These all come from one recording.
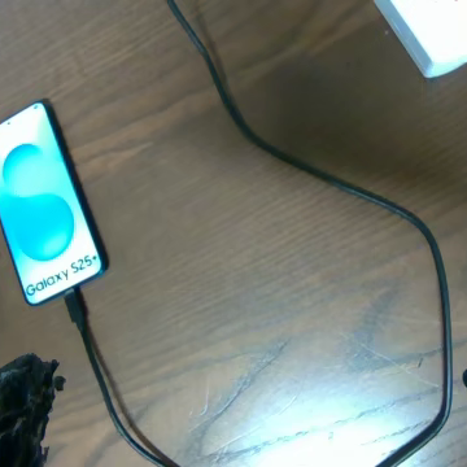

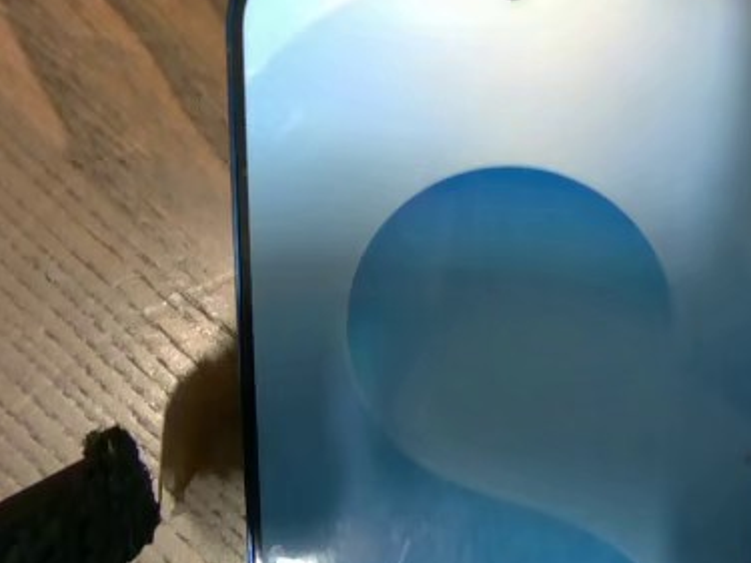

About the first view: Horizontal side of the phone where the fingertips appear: right
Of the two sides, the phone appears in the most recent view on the right.
